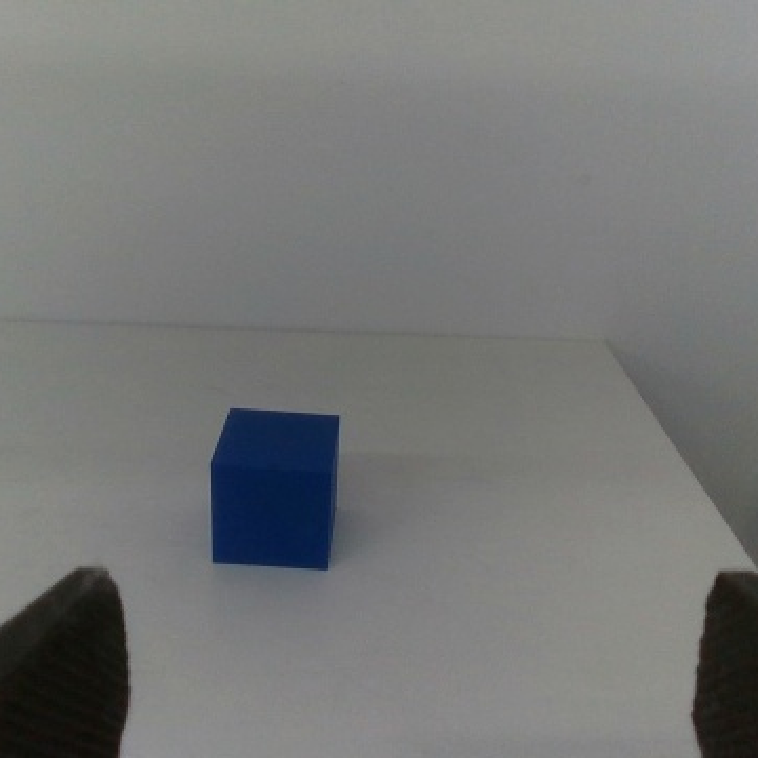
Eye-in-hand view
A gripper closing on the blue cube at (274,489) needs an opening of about 5.2 centimeters.
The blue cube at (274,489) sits 39.5 centimeters from the camera.
